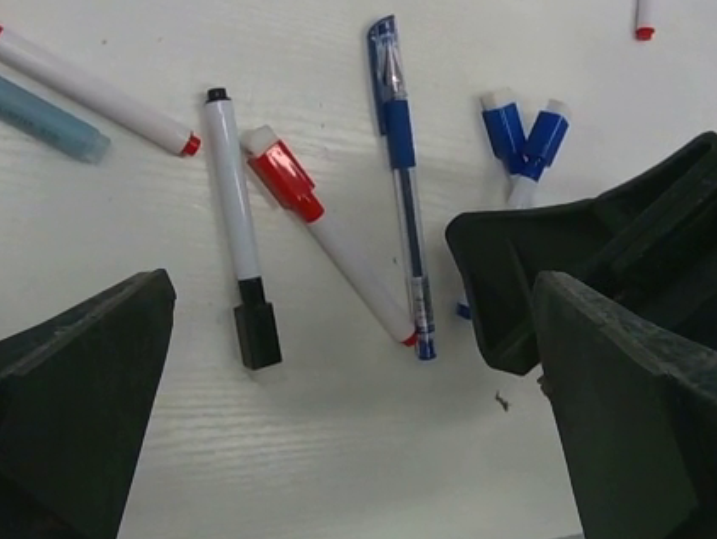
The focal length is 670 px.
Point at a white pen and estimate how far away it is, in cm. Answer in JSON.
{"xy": [259, 339], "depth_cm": 24.5}
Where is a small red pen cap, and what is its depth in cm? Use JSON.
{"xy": [274, 162], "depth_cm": 25.0}
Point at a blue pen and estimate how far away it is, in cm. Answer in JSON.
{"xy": [391, 94], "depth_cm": 28.1}
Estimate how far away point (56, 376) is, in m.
0.098
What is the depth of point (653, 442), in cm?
8.9
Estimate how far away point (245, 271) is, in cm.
24.6
